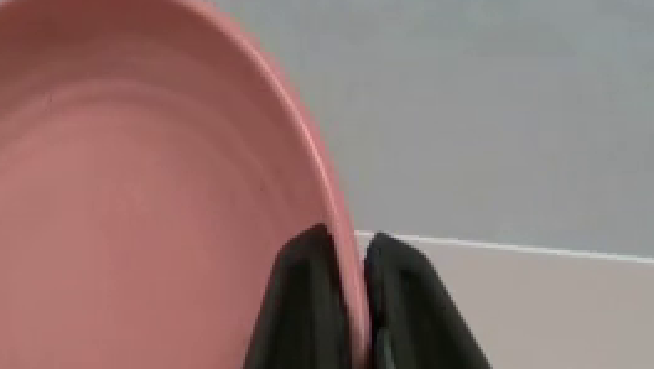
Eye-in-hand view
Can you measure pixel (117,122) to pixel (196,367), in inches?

2.1 in

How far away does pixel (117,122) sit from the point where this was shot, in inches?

6.4 in

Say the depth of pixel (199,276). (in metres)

0.146 m

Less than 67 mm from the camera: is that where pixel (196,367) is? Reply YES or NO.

NO

